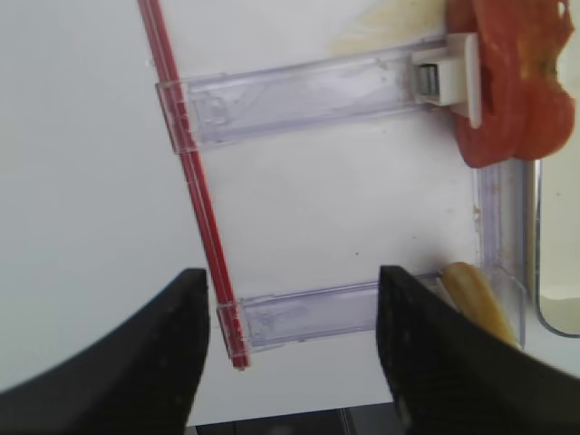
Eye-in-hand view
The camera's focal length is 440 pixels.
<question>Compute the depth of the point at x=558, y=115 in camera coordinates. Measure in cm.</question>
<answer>18.8 centimetres</answer>
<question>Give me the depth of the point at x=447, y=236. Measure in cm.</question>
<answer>27.2 centimetres</answer>
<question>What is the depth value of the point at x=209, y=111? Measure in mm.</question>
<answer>243 millimetres</answer>
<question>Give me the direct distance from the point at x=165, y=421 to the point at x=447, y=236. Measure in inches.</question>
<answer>8.8 inches</answer>
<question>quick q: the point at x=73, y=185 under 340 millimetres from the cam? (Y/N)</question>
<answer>Y</answer>
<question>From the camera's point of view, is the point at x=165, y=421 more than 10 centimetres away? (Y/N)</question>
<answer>N</answer>
